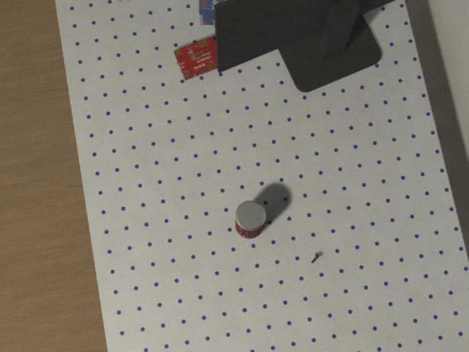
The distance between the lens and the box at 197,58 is 2.01 m.
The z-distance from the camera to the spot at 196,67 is 2.01 m.
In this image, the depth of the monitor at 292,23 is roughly 1.78 m.
